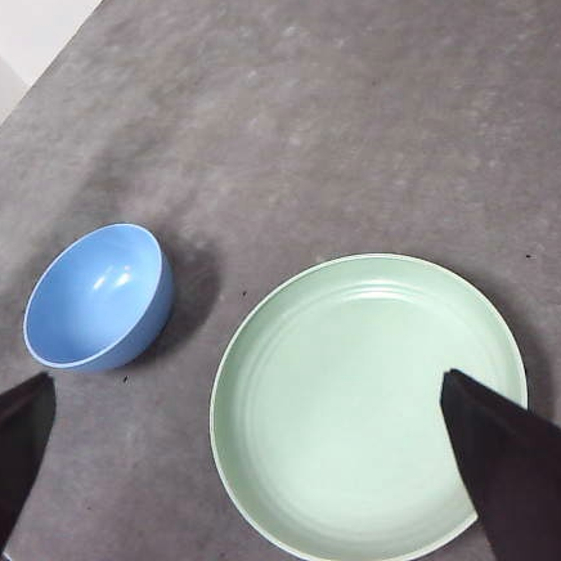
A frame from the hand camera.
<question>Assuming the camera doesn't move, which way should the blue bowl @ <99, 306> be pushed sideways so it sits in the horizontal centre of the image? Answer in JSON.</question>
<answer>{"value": "right"}</answer>
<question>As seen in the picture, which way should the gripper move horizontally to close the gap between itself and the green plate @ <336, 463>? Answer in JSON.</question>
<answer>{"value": "right"}</answer>
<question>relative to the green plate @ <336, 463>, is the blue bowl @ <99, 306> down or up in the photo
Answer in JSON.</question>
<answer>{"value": "up"}</answer>
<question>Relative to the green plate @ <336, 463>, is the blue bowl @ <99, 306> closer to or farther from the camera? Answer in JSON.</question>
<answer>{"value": "farther"}</answer>
